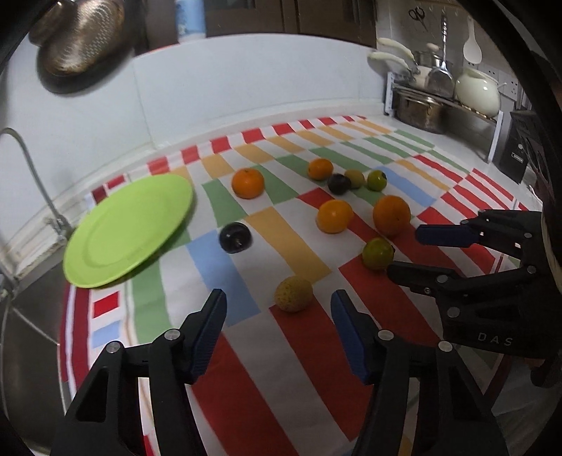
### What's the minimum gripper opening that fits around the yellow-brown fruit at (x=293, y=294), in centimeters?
It measures about 2.8 centimeters.

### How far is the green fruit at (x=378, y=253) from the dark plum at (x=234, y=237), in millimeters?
About 123 millimeters apart.

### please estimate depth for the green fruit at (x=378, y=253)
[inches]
Maybe 6.4 inches.

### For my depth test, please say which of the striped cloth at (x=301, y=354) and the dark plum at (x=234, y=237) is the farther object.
The dark plum is further away.

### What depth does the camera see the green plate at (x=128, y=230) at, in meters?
I'd estimate 0.236 meters.

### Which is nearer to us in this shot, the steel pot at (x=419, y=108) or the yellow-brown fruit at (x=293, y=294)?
That's the yellow-brown fruit.

